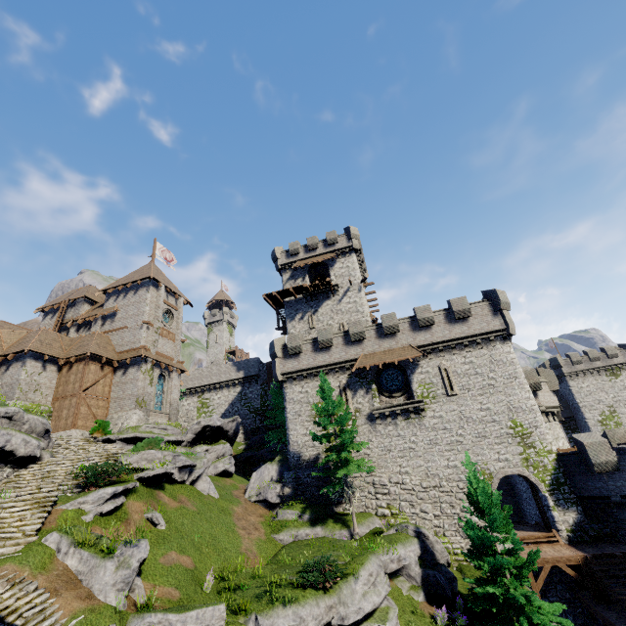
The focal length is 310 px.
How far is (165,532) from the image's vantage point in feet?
51.4

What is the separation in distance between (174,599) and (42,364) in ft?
80.6

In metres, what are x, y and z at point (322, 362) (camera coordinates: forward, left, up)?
(28.44, -0.84, -4.49)

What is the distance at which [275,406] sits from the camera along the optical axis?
36.2 m

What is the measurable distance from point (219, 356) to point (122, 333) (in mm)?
42656

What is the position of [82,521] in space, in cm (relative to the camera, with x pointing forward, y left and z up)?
(1337, 984, -892)

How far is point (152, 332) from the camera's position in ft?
108

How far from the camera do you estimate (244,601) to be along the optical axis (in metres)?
13.1

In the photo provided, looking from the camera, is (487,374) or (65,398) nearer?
(487,374)

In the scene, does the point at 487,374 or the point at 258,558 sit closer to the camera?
the point at 258,558

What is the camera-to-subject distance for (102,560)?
11.3 m

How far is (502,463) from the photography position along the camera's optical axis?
73.0 feet

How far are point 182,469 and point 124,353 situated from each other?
15.6 m

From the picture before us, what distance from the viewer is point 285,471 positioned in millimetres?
25609

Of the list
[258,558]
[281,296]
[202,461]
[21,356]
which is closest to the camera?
[258,558]

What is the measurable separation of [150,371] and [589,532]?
36.0 m

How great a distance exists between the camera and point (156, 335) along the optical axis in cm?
3275

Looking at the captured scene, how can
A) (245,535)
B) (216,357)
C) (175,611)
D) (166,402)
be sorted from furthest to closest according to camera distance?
(216,357) > (166,402) > (245,535) > (175,611)

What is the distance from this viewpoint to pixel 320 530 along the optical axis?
802 inches

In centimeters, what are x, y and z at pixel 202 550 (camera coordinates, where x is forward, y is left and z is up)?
(1617, 569, -1226)

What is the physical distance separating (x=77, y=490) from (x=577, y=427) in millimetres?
64799

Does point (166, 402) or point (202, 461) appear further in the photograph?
point (166, 402)

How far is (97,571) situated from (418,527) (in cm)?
1629
